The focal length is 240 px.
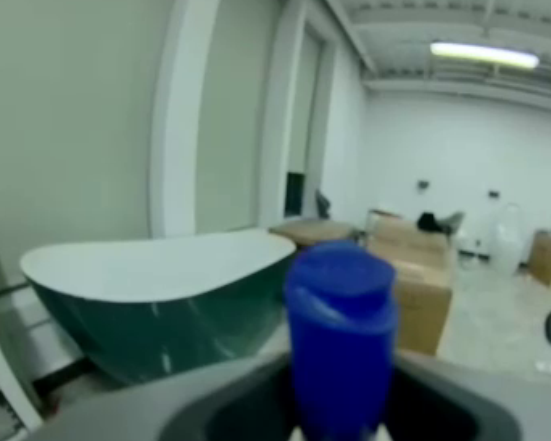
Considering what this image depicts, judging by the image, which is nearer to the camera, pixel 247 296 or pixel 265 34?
pixel 247 296

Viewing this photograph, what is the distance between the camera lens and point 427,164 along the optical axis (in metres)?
3.058

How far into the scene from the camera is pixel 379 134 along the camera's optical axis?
3.406 m

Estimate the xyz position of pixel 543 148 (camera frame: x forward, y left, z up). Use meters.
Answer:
(2.059, -3.655, 1.122)

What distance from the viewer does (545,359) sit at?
2.529ft

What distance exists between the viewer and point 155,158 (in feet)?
4.147

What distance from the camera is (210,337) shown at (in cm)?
74.0

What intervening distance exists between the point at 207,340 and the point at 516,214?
3.781 metres

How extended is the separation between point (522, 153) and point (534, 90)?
90.6 centimetres

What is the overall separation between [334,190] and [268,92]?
145.7cm

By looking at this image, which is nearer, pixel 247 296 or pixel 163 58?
pixel 247 296

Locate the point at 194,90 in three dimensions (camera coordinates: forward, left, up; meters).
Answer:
(1.268, 0.462, 0.698)

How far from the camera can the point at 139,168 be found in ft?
4.090

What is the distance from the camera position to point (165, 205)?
1.283m

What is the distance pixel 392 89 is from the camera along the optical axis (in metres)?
3.165

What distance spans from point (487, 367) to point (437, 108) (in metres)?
3.447

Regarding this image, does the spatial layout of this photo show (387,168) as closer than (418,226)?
No

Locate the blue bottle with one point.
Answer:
(339,362)
